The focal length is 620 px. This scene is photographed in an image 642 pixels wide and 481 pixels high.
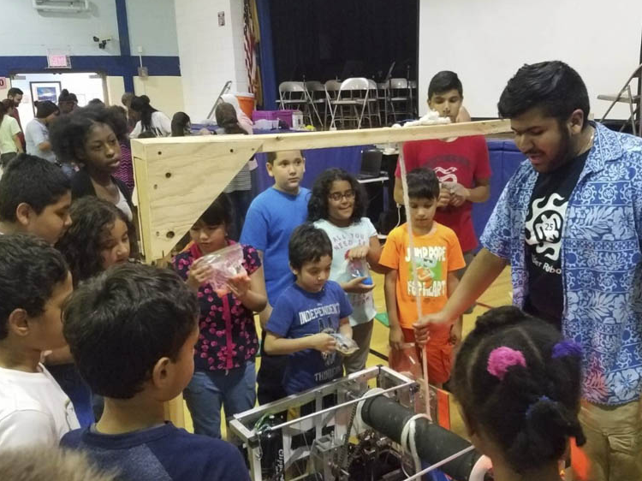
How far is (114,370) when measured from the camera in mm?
1067

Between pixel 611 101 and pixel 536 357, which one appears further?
pixel 611 101

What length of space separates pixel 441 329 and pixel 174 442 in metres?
1.55

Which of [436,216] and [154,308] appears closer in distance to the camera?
[154,308]

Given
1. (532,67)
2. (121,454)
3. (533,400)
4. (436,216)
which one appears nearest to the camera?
(533,400)

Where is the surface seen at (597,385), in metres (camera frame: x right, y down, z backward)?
(0.71, 0.37, -1.55)

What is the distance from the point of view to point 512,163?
519 cm

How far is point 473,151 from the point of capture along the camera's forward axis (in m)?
3.00

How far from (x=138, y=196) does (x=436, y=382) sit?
160 centimetres

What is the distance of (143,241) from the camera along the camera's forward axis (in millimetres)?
1446

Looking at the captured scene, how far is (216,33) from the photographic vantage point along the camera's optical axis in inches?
403

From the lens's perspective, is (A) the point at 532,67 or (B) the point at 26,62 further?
(B) the point at 26,62

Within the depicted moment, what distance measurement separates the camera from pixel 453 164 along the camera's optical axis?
299cm

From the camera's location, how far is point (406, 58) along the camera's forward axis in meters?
9.75

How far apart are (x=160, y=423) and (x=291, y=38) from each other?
1042 centimetres

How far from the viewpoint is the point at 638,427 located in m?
1.53

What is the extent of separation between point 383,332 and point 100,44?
30.6 ft

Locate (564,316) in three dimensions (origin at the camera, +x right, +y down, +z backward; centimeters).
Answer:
(64, 20, -160)

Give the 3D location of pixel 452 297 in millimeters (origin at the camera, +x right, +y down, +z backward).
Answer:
(419, 181, -1948)

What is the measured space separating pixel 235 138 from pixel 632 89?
5.11 meters

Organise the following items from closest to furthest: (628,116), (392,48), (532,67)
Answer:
(532,67)
(628,116)
(392,48)

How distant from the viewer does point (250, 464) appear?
1.72m

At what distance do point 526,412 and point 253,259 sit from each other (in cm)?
149
